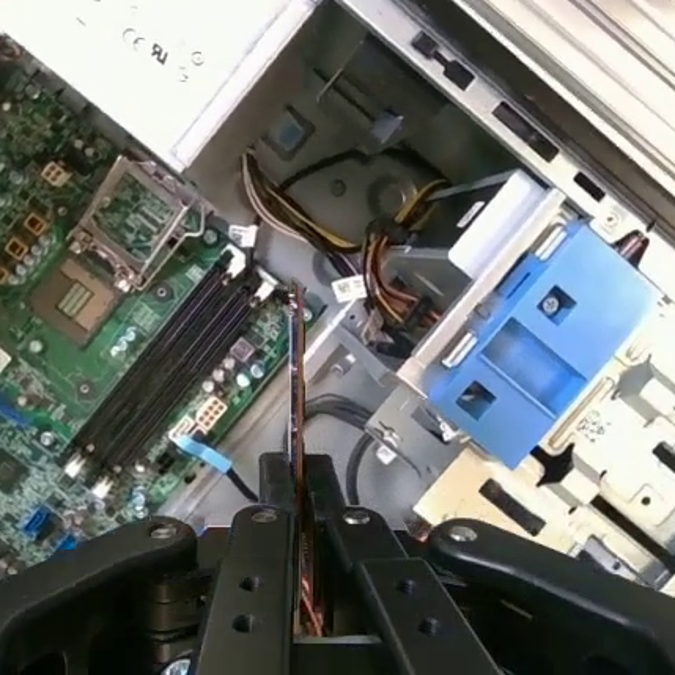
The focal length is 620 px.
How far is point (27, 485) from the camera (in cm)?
37.8
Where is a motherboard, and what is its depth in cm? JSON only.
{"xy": [47, 320], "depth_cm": 36.7}
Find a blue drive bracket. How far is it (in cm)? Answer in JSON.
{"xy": [564, 312], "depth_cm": 21.8}
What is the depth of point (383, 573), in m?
0.095
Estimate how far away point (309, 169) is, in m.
0.366
